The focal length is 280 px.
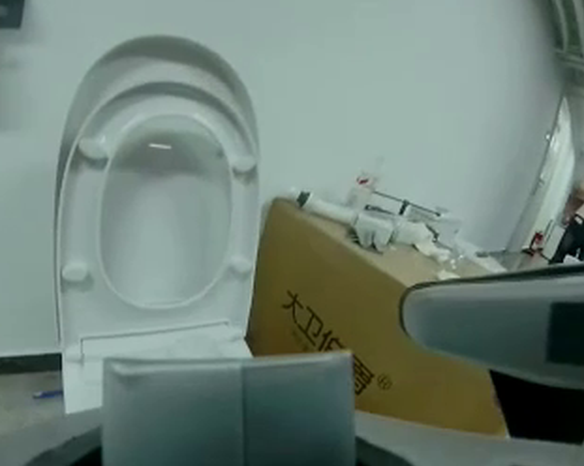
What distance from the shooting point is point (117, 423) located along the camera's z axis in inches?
2.04

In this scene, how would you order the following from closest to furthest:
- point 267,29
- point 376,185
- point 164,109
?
point 164,109
point 267,29
point 376,185

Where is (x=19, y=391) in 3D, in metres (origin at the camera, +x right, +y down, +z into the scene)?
(-0.840, 0.513, 0.547)

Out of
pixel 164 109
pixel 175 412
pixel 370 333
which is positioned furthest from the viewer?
pixel 370 333

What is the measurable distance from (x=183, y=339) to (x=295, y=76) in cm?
75.3

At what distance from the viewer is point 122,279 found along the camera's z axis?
1.450 feet

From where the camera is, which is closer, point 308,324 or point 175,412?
point 175,412

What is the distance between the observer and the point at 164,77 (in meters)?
0.371

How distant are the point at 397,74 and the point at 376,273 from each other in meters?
0.775

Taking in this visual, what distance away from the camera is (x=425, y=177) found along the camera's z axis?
1.316 metres

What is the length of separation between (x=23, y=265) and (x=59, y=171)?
455 mm

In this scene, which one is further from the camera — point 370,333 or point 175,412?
point 370,333

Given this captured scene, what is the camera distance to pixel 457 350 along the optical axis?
4.14 inches

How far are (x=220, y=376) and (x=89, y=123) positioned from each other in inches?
15.99

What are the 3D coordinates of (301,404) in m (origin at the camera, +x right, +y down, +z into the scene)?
(0.004, 0.044, 0.067)

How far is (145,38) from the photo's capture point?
0.371m

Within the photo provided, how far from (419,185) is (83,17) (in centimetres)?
135.4

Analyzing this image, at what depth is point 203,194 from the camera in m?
0.526

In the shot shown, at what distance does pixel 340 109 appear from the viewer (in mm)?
913

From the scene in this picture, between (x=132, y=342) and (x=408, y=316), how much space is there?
50.0 cm

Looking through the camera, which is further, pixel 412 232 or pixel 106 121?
pixel 412 232

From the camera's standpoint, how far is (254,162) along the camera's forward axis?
49.5 centimetres

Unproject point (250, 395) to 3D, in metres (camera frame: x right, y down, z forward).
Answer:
(-0.009, 0.041, 0.064)
